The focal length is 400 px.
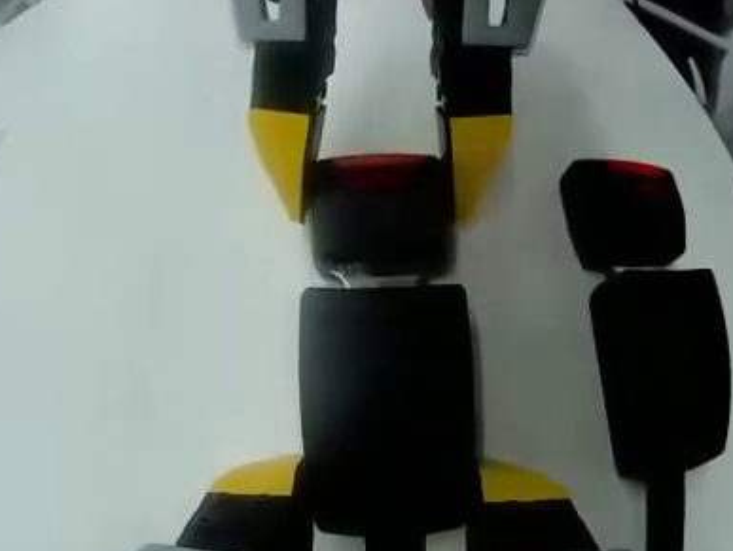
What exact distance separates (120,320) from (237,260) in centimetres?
5.9

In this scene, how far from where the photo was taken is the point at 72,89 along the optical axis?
22.7 cm

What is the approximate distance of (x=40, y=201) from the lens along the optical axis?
0.18 m

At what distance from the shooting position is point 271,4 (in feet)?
0.35

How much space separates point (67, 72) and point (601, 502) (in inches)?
17.68

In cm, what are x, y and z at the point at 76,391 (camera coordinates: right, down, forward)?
(-12.5, 5.0, 13.5)

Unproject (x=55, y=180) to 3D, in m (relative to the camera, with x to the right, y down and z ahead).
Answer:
(-0.190, -0.056, 0.186)

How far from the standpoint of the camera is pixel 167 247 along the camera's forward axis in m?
0.16

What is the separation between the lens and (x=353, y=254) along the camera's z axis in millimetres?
135

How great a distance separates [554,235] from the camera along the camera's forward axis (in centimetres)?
15.6

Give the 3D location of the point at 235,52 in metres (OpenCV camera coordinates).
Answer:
(-0.085, -0.143, 0.220)

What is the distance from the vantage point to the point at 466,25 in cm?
10.2

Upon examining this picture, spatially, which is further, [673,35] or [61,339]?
[673,35]

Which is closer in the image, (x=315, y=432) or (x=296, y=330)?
(x=315, y=432)

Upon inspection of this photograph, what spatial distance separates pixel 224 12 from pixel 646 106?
1.015 ft

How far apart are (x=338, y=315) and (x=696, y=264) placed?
0.565 ft

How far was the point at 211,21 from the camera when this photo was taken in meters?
0.24

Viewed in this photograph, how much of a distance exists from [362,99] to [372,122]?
0.73 inches

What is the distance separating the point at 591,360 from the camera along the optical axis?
13.3cm

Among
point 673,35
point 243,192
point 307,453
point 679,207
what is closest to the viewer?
point 307,453

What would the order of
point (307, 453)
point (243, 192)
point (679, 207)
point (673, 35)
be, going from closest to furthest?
point (307, 453), point (679, 207), point (243, 192), point (673, 35)

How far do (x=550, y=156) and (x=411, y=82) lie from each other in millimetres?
83

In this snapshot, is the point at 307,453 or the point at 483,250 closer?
the point at 307,453
